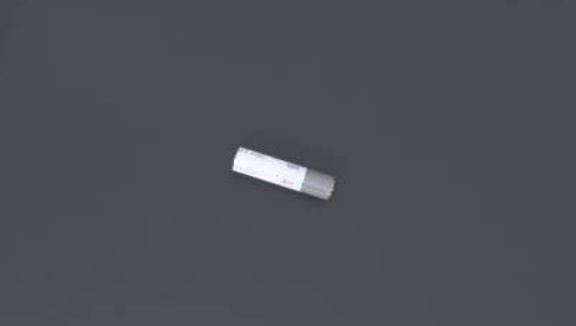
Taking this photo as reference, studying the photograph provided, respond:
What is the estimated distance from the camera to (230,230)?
492 mm

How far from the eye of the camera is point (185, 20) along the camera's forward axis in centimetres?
50.6

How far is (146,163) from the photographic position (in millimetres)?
495

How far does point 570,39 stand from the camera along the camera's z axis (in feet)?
1.689

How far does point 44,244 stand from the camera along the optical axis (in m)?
0.486
